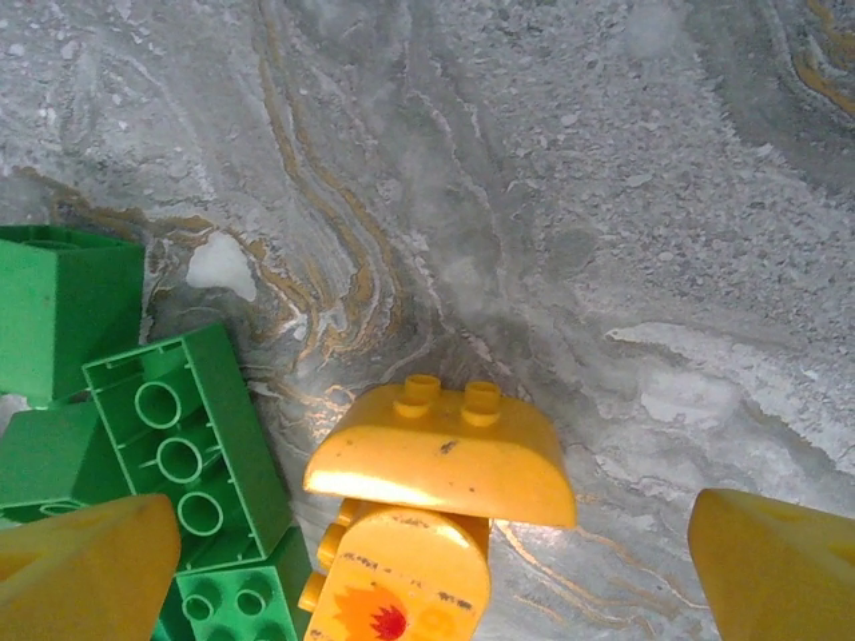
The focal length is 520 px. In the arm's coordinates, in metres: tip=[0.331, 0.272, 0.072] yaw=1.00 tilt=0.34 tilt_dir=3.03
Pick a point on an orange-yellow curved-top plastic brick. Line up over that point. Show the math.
Orange-yellow curved-top plastic brick: at (441, 461)
Going straight down, the gripper lands at: (449, 469)
Gap right in the picture ~ -0.001 m
Gap up in the picture ~ 0.002 m
Picture right, in the arm's axes = (cos(yaw), sin(yaw)) = (cos(1.00), sin(1.00)) = (0.540, 0.841)
Picture up, in the arm's axes = (-sin(yaw), cos(yaw)) = (-0.841, 0.540)
Move = gap right * picture right + gap up * picture up = -0.001 * (0.540, 0.841) + 0.002 * (-0.841, 0.540) = (-0.002, 0.000) m
New position = tip + move = (0.331, 0.272) + (-0.002, 0.000) = (0.329, 0.272) m
Distance to move = sqrt((-0.002)**2 + 0.000**2) = 0.002 m
Lined up to begin with (within 0.02 m)? 0.002 < 0.02, so yes
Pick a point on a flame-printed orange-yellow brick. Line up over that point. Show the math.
Flame-printed orange-yellow brick: at (398, 594)
Going straight down, the gripper lands at: (449, 469)
Gap right in the picture ~ -0.013 m
Gap up in the picture ~ -0.034 m
Picture right, in the arm's axes = (cos(yaw), sin(yaw)) = (cos(1.00), sin(1.00)) = (0.540, 0.841)
Picture up, in the arm's axes = (-sin(yaw), cos(yaw)) = (-0.841, 0.540)
Move = gap right * picture right + gap up * picture up = -0.013 * (0.540, 0.841) + (-0.034) * (-0.841, 0.540) = (0.022, -0.029) m
New position = tip + move = (0.331, 0.272) + (0.022, -0.029) = (0.353, 0.243) m
Distance to move = sqrt(0.022**2 + (-0.029)**2) = 0.036 m
Lined up to begin with (within 0.02 m)? 0.036 >= 0.02, so no
